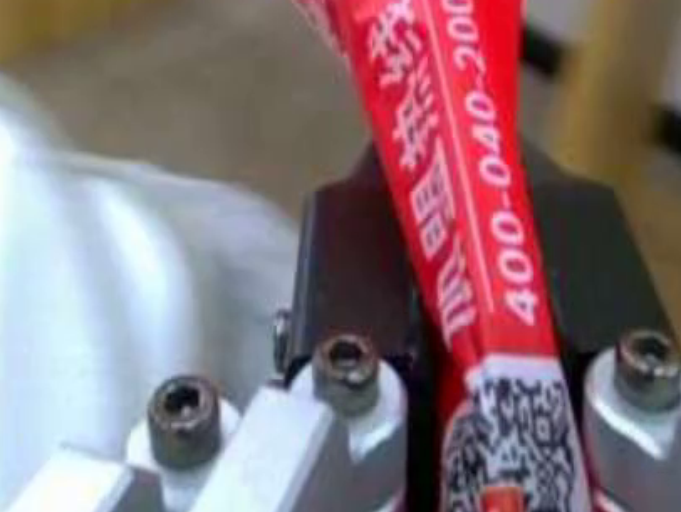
The front-to-back separation from the point at (59, 356) back to the point at (270, 74) is 34.1 inches.
The depth of the point at (242, 52) is 42.5 inches.
Along the camera's viewing axis, the point at (124, 210) is 8.5 inches out.
The camera is separated from the point at (39, 217) by 7.5 inches.
